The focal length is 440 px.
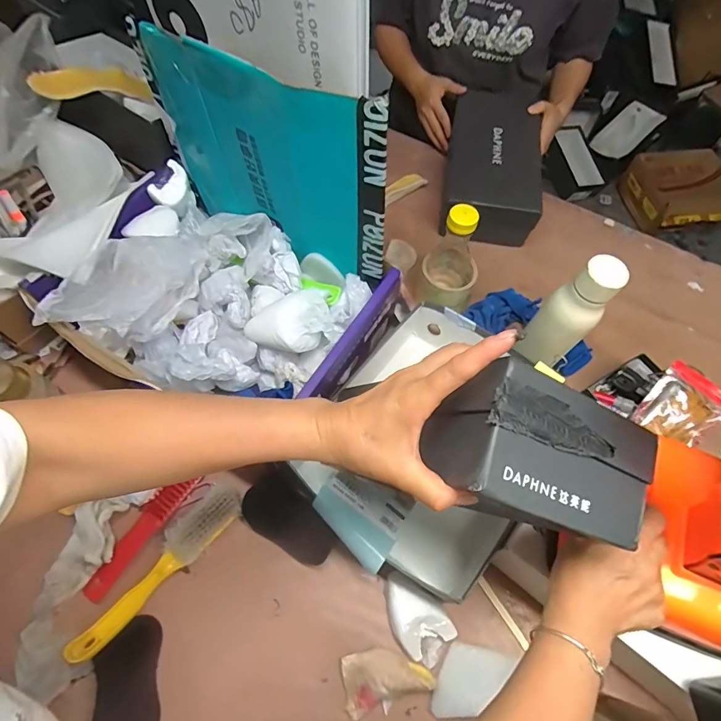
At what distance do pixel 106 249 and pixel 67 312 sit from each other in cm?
10.2

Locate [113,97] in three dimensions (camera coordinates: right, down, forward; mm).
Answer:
(-356, -378, 635)

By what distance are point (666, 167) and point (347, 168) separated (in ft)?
5.812

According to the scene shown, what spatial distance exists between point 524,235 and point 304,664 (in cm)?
74.0

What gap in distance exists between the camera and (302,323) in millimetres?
568

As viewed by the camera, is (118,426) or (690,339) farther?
(690,339)

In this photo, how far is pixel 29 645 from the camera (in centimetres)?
49.8

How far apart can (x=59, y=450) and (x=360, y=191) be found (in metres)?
0.388

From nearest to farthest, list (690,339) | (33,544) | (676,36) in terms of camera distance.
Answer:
(33,544) → (690,339) → (676,36)

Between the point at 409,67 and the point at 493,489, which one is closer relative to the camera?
the point at 493,489

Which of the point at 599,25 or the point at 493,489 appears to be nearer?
the point at 493,489

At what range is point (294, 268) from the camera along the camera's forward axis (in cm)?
62.3

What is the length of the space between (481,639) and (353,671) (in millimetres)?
154

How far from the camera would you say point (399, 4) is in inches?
36.14

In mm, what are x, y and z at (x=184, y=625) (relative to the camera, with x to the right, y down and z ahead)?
(-211, 317, 529)

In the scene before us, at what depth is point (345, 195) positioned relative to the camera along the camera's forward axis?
538mm

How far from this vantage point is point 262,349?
60.8cm

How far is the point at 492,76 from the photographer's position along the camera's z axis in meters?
0.915

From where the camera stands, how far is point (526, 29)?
842 mm

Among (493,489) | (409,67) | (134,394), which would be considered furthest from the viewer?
(409,67)

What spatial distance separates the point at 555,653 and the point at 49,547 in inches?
23.27

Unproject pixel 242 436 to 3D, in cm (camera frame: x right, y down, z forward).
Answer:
(-8.5, 5.5, 31.9)

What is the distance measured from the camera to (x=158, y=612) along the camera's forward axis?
1.741 ft
